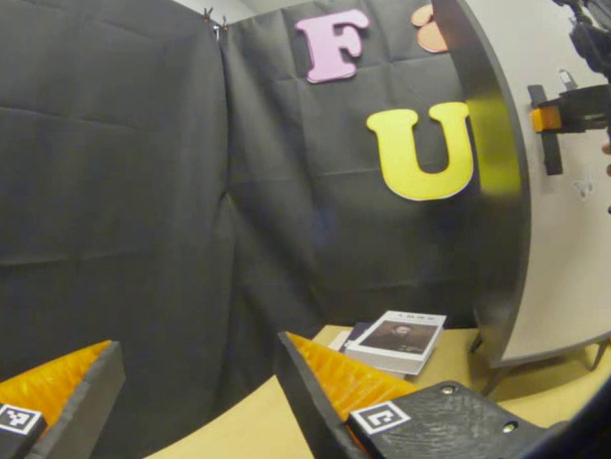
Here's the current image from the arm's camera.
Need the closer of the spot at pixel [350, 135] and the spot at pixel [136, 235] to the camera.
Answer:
spot at pixel [136, 235]
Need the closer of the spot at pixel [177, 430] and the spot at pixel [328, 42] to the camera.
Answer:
spot at pixel [177, 430]
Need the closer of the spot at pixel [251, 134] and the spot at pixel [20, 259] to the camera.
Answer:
spot at pixel [20, 259]
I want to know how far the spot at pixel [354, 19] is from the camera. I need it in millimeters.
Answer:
983
